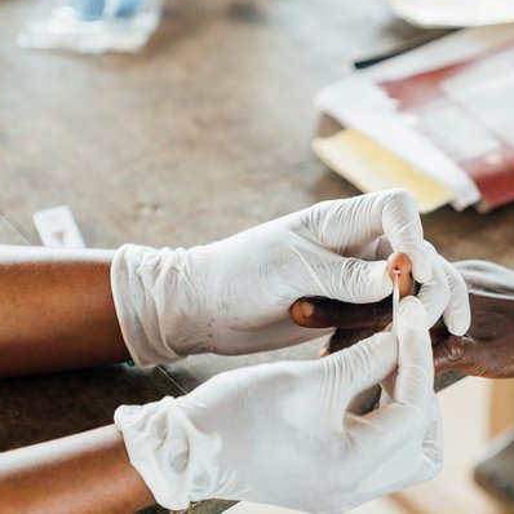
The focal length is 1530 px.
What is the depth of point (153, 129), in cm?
91.3
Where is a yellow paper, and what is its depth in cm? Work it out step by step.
Pixel: (377, 168)
Edge pixels: (315, 140), (450, 200)
Size in the image = √((450 − 315)² + (200 − 140)²) = 148 px
Actual size ≈ 8.4 cm
Distance = focal length × actual size / size in the image = 1530 × 8.4 / 148 = 86.8 cm
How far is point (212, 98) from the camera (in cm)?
94.3
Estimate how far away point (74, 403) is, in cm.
74.7
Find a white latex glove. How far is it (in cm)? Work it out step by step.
Pixel: (277, 278)
Edge pixels: (116, 309), (434, 249)
Size in the image = √((434 − 116)² + (309 − 249)²) = 324 px
Actual size ≈ 15.7 cm
Distance = focal length × actual size / size in the image = 1530 × 15.7 / 324 = 74.1 cm
